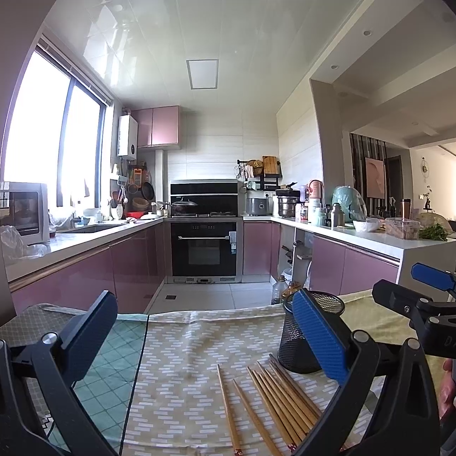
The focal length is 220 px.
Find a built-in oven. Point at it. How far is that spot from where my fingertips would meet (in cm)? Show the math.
Where the fingertips would meet: pixel (204, 286), depth ≈ 13.1 cm
Built-in oven: pixel (206, 248), depth ≈ 250.0 cm
Forward = object depth − fingertip depth = 250.0 − 13.1 = 236.9 cm
Right of the fingertips ≈ 1.7 cm
Down from the fingertips ≈ 18.4 cm
Distance = √(forward² + right² + down²) = √(236.9² + 1.7² + 18.4²) = 237.6 cm
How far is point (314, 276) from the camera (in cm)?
136.1
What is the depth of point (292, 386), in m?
0.21
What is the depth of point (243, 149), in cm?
288.9
